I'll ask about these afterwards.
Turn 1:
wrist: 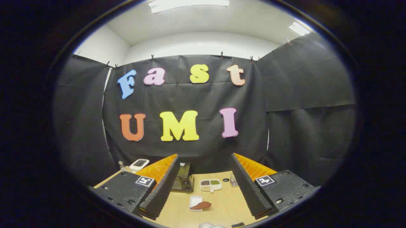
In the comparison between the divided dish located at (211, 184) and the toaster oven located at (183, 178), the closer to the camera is the toaster oven.
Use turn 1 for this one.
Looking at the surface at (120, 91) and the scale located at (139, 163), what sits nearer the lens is the scale located at (139, 163).
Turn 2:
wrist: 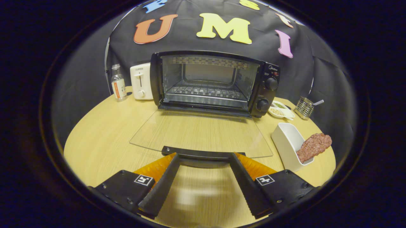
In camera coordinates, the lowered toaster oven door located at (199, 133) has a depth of 23.0 centimeters.
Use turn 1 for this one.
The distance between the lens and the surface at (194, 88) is 93.0 centimeters.
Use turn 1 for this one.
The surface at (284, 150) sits 69.7 centimeters from the camera.
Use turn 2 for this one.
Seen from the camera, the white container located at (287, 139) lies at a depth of 15.7 centimeters.
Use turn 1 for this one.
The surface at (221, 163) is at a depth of 87.2 centimeters.
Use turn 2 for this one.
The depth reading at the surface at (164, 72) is 24.9 centimeters.
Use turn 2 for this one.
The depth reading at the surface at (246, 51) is 48.0 centimeters.
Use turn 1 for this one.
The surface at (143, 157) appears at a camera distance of 79.6 centimeters.
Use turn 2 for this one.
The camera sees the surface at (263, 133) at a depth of 24.7 centimeters.
